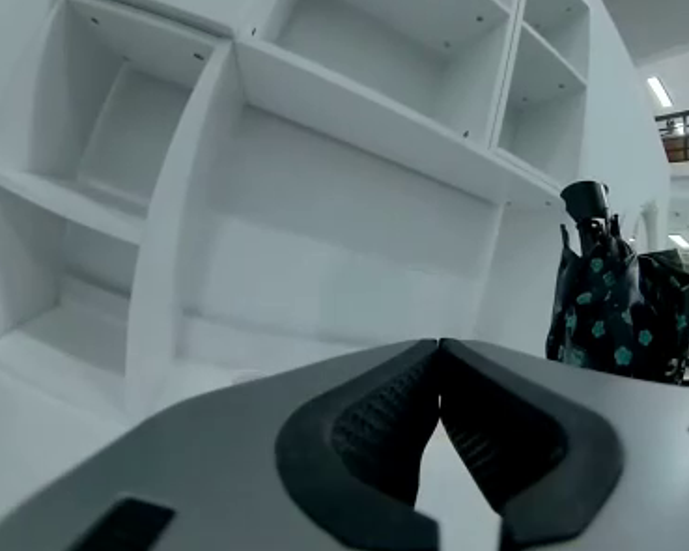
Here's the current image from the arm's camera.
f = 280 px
- So is the surface at (251, 142) further from the camera than 32 cm, would you say? Return a boolean.
- True
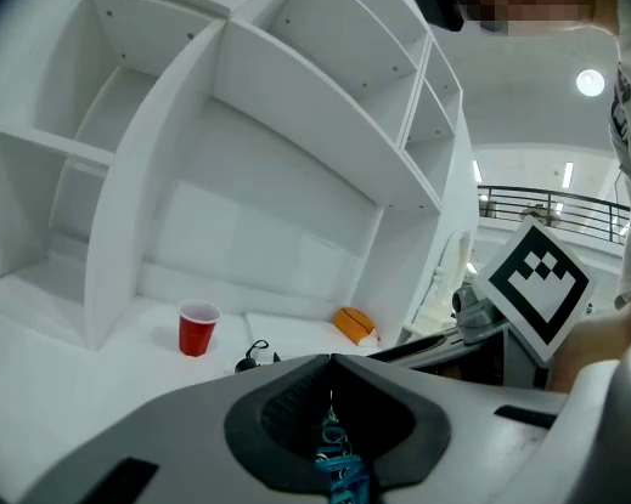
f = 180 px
- So is the surface at (422, 171) further from the camera than 84 cm, would you say? Return a boolean.
- False
